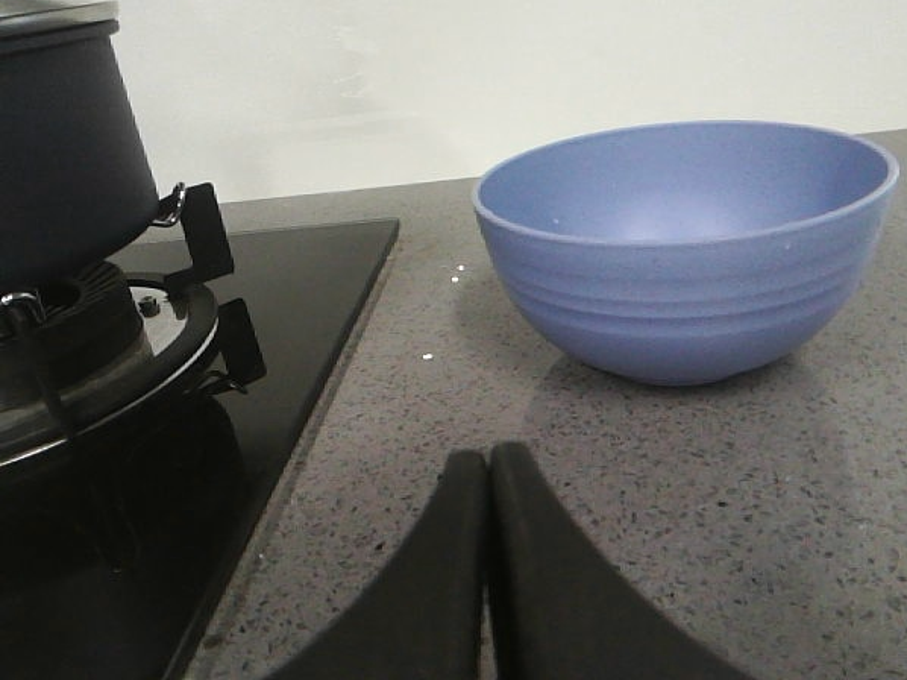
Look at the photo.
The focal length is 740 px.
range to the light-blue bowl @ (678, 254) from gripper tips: 117mm
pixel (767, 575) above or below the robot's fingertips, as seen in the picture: below
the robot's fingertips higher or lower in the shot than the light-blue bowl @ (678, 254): lower
